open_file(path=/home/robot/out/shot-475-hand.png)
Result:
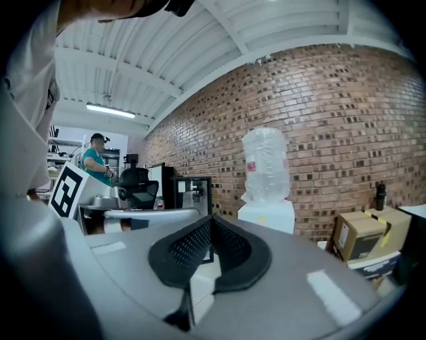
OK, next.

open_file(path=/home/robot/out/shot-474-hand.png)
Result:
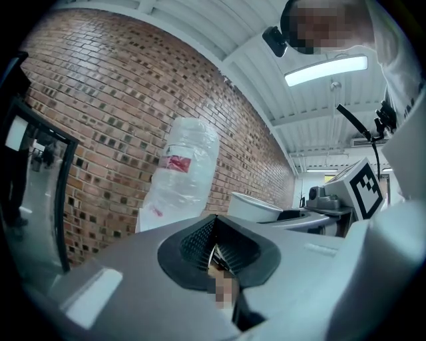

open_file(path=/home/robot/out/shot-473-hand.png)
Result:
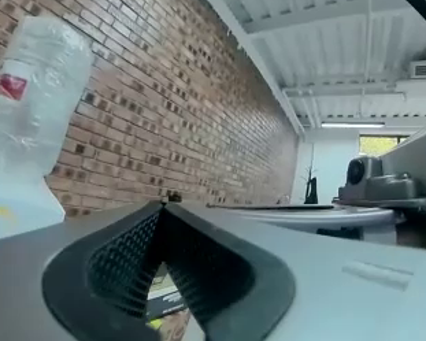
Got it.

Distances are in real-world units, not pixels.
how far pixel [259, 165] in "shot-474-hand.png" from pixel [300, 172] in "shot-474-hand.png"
394.9 centimetres
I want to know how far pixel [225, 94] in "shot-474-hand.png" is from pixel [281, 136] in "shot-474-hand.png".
228.1 centimetres
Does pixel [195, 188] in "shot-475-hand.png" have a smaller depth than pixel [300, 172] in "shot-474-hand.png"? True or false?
true
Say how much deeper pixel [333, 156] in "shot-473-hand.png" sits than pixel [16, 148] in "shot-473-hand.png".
415.1 centimetres
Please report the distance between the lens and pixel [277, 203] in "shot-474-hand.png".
210.2 centimetres
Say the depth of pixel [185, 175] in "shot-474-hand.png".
33.7 centimetres
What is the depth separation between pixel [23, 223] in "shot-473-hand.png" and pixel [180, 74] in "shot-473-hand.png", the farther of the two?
87.4 centimetres
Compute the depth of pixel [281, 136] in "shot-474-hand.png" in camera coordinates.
245.9 centimetres
